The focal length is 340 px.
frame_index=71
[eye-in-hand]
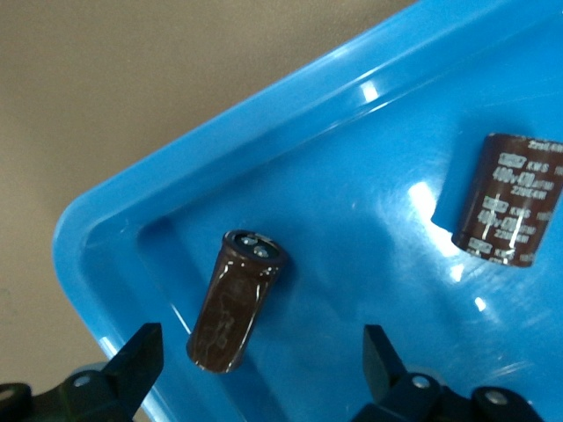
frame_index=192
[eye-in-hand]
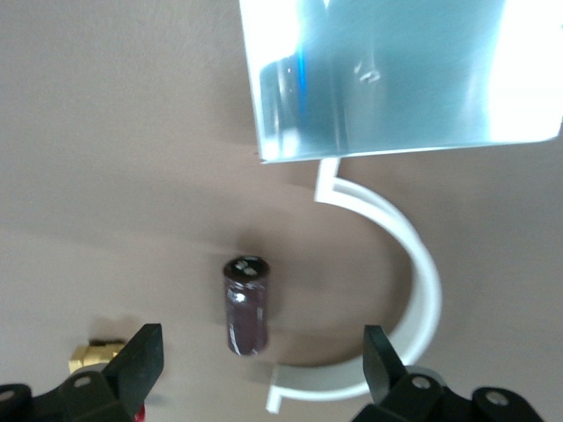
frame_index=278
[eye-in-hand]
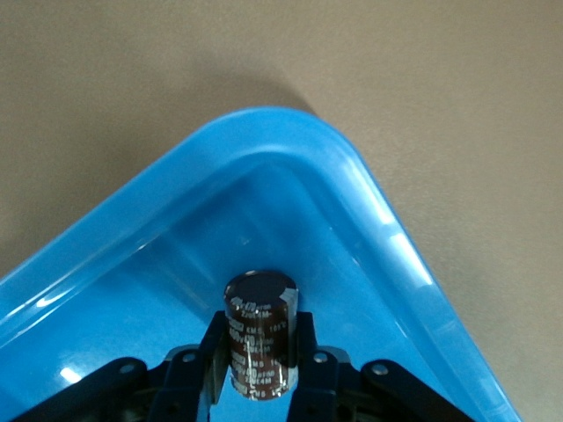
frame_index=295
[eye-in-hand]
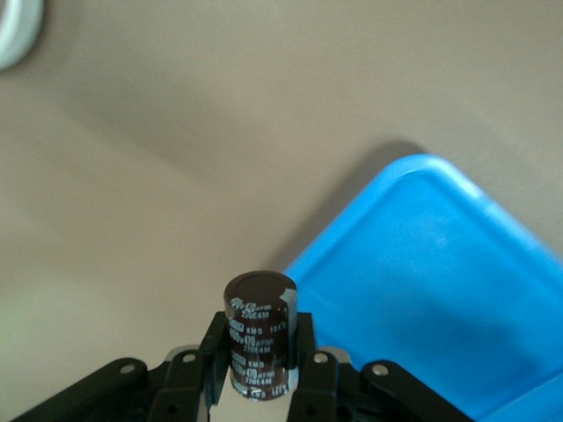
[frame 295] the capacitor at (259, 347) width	2.6 cm.
